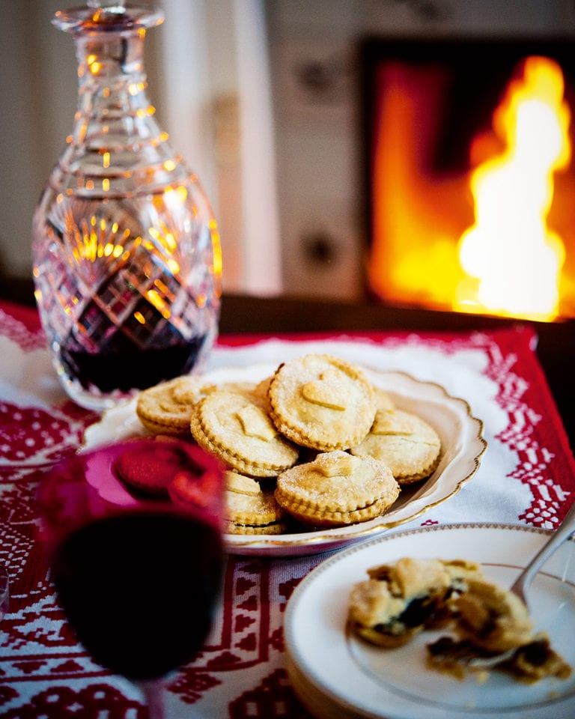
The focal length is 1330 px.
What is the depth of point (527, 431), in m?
0.978
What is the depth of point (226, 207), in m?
1.973
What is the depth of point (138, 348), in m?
1.039
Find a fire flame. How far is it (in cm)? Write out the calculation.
Location: (519, 203)
Opposite edges: (503, 313), (539, 57)
Span in the image = sqrt((539 - 503)**2 + (313 - 57)**2) = 259 px
Real span ~ 38.0 cm
Depth = focal length * real span / span in the image = 1330 * 38.0 / 259 = 195.1 cm
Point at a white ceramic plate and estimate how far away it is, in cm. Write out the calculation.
Location: (409, 499)
Opposite edges: (82, 448), (484, 451)
Span in the image = sqrt((484 - 82)**2 + (451 - 448)**2) = 402 px
Real span ~ 26.5 cm
Depth = focal length * real span / span in the image = 1330 * 26.5 / 402 = 87.7 cm
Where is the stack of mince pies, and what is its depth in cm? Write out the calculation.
Location: (298, 443)
Opposite edges: (136, 412), (435, 466)
Span in the image = sqrt((435 - 136)**2 + (466 - 412)**2) = 304 px
Real span ~ 19.3 cm
Depth = focal length * real span / span in the image = 1330 * 19.3 / 304 = 84.4 cm
